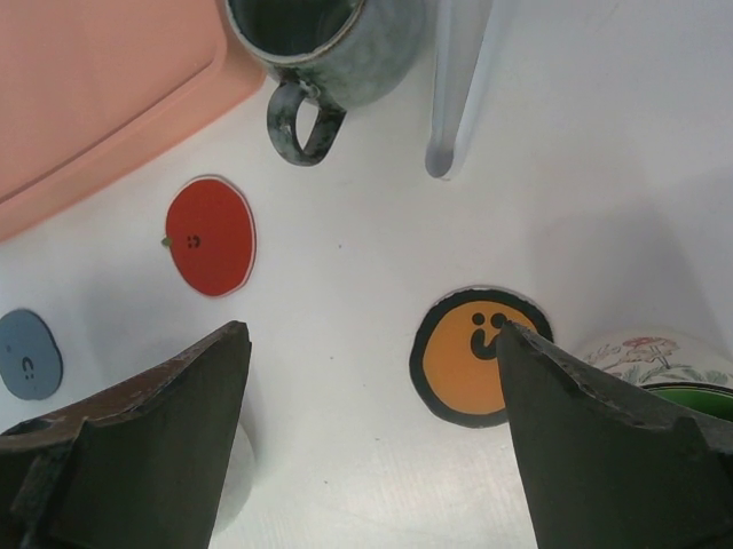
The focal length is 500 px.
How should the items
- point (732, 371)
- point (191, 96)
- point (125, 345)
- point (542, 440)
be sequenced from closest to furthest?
point (542, 440) < point (732, 371) < point (191, 96) < point (125, 345)

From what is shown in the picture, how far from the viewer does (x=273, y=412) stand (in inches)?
14.16

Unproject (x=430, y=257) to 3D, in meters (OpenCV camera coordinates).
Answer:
(0.040, -0.010, 0.306)

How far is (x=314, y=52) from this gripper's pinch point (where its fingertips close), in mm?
148

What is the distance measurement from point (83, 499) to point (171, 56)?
35.4cm

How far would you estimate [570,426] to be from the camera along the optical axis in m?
0.093

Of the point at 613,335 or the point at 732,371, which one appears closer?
the point at 732,371

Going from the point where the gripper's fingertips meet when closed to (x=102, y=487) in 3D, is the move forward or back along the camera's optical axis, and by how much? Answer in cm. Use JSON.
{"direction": "back", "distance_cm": 8.0}

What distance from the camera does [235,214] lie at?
0.357 metres

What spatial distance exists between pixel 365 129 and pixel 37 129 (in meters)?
0.286

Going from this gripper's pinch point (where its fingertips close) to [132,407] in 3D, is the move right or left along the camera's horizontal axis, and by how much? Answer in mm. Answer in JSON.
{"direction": "left", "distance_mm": 42}

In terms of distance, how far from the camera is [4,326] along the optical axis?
46.5 centimetres

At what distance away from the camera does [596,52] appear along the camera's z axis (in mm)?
262

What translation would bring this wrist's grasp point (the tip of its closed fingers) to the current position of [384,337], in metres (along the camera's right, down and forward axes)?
(0.009, 0.024, 0.173)

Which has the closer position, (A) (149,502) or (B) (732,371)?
(A) (149,502)

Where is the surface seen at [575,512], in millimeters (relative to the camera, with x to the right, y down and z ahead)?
(39, 45, 91)

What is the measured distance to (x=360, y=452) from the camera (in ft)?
1.101

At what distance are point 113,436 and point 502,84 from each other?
0.273m

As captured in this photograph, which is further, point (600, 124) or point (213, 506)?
point (600, 124)

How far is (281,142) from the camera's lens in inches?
10.10

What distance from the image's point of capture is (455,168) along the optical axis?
11.45 inches

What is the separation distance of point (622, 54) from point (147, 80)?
0.313m

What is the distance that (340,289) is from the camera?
13.05 inches

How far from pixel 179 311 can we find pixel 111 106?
16.3 cm

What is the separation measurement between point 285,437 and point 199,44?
28.2cm

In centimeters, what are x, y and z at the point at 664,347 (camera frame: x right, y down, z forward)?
(13.1, 3.2, 21.1)

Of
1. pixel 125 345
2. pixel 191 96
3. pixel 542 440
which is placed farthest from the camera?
pixel 125 345
